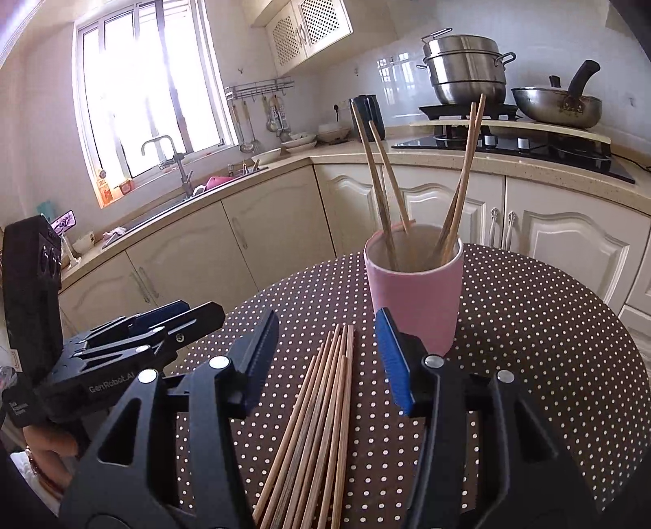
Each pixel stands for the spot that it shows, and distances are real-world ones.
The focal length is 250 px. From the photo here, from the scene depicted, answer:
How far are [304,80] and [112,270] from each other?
1.604 meters

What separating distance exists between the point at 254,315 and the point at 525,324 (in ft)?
1.116

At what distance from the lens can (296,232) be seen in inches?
44.05

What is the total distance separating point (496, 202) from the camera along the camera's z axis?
498 millimetres

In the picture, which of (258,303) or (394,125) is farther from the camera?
(394,125)

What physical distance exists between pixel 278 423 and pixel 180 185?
4.591 feet

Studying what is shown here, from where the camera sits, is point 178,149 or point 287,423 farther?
point 178,149

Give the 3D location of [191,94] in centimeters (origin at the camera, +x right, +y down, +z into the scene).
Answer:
(-83.9, -97.8, 117.2)

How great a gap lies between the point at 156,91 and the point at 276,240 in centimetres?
124.1

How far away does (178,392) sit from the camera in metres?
0.062

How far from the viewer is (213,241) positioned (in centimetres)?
90.8

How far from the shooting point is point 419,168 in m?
0.646

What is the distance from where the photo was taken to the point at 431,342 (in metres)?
0.190

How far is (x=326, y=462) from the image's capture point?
0.144m

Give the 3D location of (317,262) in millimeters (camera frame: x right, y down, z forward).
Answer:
(-45, 55, 1235)

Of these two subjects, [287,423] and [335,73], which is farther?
[335,73]

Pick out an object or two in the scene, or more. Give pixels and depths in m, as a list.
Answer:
- polka-dot counter (529, 346): 0.174 m
- pink cup (415, 301): 0.169 m

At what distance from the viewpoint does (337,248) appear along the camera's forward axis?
49.19 inches
